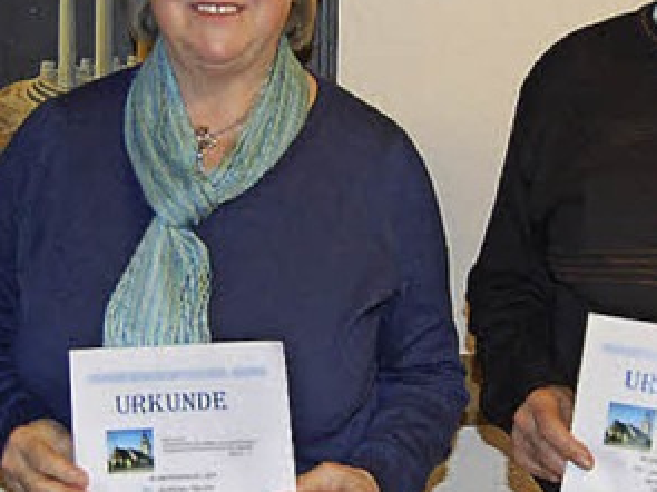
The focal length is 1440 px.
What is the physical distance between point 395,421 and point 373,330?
13 centimetres

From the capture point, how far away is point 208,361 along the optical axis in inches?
70.4

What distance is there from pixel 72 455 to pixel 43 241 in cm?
30

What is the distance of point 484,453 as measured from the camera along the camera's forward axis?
290 cm

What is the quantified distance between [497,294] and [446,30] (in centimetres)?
77

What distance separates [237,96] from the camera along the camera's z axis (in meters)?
2.00

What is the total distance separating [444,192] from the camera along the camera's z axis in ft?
9.35

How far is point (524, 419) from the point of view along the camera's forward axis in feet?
6.74

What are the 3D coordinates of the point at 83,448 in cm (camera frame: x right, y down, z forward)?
(-31, 25, 178)

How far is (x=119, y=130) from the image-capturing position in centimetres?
197

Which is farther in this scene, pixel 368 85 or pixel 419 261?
pixel 368 85

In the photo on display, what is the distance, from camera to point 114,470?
1.78 meters

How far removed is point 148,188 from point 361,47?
1.00 m

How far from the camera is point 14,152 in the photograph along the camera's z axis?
2.00m

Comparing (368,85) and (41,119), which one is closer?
(41,119)

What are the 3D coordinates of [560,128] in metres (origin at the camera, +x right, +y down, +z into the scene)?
(0.33, -0.17, 2.13)

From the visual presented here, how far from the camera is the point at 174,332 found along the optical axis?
1.85 metres

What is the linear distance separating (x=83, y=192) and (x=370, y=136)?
1.31ft

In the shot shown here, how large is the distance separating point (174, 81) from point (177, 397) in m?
0.46

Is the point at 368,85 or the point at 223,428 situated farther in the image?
the point at 368,85

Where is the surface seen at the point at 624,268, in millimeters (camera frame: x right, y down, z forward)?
(402, 31, 2016)
